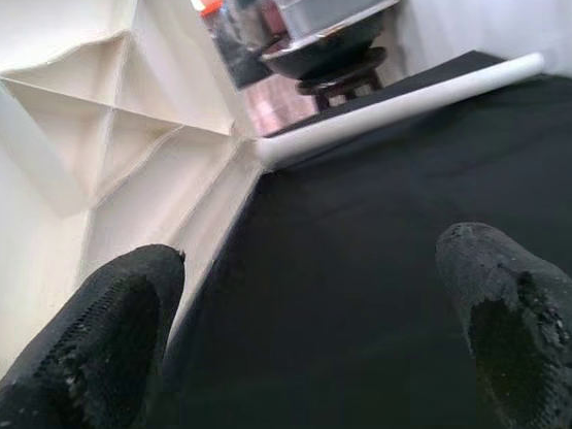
(1) Please report the distance between the lens and the spot at pixel (557, 166). Give it in m. Roughly is fine.
Solution: The camera's distance to the spot at pixel (557, 166) comes out to 0.41 m.
(2) The spot at pixel (106, 326) to the spot at pixel (287, 171), how far? Give it in m. Roughly is fine.
Solution: A string stretched from the spot at pixel (106, 326) to the spot at pixel (287, 171) would measure 0.61 m.
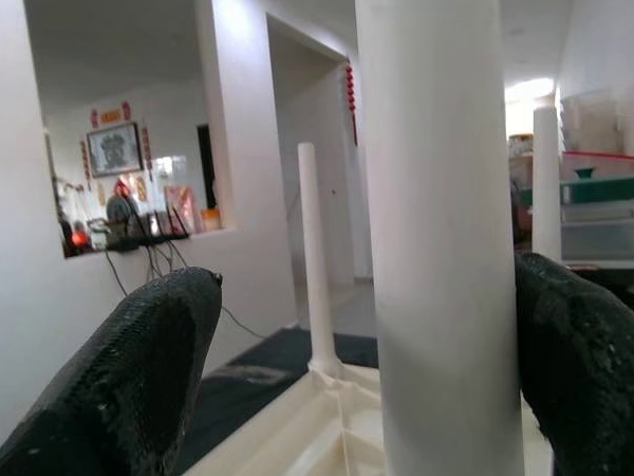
(3) Please report the distance between the lens and the spot at pixel (433, 316). Give it in m. Roughly is fine.
Solution: The camera's distance to the spot at pixel (433, 316) comes out to 0.08 m.
(4) The spot at pixel (180, 377) to the spot at pixel (391, 386), how far? Give it in m. Roughly is fine.
Solution: A string stretched from the spot at pixel (180, 377) to the spot at pixel (391, 386) would measure 0.04 m.
